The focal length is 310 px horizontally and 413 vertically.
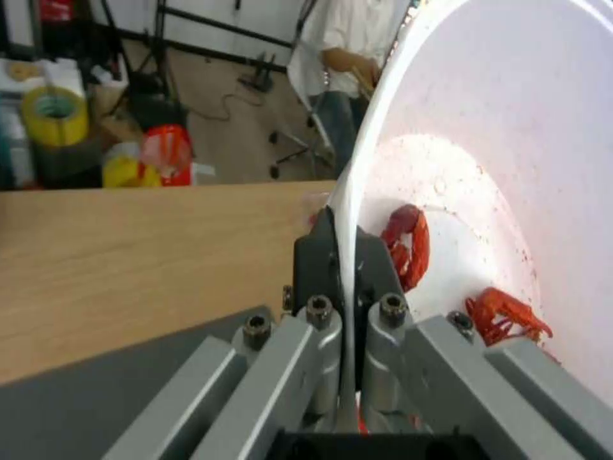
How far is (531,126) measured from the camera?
212 millimetres

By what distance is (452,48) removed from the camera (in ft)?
0.575

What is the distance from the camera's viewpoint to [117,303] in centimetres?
48.4

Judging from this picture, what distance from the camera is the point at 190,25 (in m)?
2.769

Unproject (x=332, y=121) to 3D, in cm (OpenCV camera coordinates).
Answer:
(17.1, -51.5, 192.3)

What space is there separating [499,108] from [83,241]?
599mm

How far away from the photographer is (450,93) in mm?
199

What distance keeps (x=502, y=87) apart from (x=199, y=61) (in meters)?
2.964

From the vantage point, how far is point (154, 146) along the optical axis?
56.72 inches

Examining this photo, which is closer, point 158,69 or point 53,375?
point 53,375

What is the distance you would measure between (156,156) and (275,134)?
3.845ft

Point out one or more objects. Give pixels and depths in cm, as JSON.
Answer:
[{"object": "bowl", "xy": [511, 159], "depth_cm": 22.6}]

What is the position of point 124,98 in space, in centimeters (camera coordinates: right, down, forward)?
(-104.6, -57.6, 177.4)

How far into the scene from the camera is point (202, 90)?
2503mm

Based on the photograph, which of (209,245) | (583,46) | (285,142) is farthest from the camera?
(285,142)

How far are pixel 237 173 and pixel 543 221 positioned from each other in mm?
2002

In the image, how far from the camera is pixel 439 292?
0.220 m

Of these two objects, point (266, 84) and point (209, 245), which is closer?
point (209, 245)
